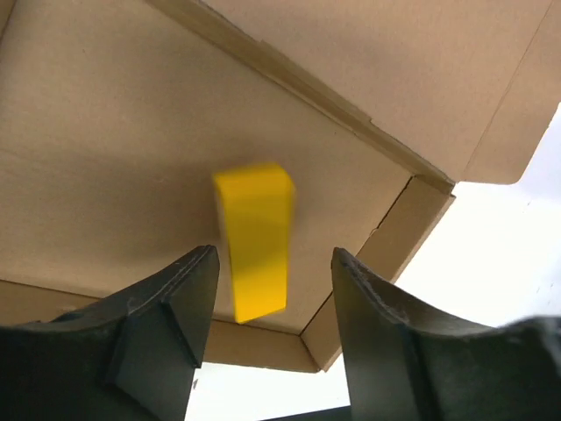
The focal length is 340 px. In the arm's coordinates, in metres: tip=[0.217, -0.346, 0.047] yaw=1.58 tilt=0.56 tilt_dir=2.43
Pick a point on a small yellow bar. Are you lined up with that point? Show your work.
Small yellow bar: pixel (256, 193)
Spot straight below the gripper: (263, 235)
Gap right in the picture ≈ -0.003 m
Gap up in the picture ≈ 0.022 m
Picture right, in the arm's axes = (cos(yaw), sin(yaw)) = (cos(1.58), sin(1.58)) = (-0.009, 1.000)
Picture up, in the arm's axes = (-sin(yaw), cos(yaw)) = (-1.000, -0.009)
Move = gap right × picture right + gap up × picture up = -0.003 × (-0.009, 1.000) + 0.022 × (-1.000, -0.009) = (-0.022, -0.003) m
New position = tip + move = (0.217, -0.346) + (-0.022, -0.003) = (0.195, -0.349) m
Length of the move = √((-0.022)² + (-0.003)²) = 0.022 m
Lined up (within 0.02 m)? 0.022 ≥ 0.02, so no
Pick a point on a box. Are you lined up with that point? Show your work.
Box: pixel (133, 98)
Spot straight below the gripper: (263, 235)
Gap right in the picture ≈ -0.045 m
Gap up in the picture ≈ 0.061 m
Picture right, in the arm's axes = (cos(yaw), sin(yaw)) = (cos(1.58), sin(1.58)) = (-0.009, 1.000)
Picture up, in the arm's axes = (-sin(yaw), cos(yaw)) = (-1.000, -0.009)
Move = gap right × picture right + gap up × picture up = -0.045 × (-0.009, 1.000) + 0.061 × (-1.000, -0.009) = (-0.061, -0.046) m
New position = tip + move = (0.217, -0.346) + (-0.061, -0.046) = (0.156, -0.392) m
Length of the move = √((-0.061)² + (-0.046)²) = 0.076 m
Lined up (within 0.02 m)? 0.076 ≥ 0.02, so no
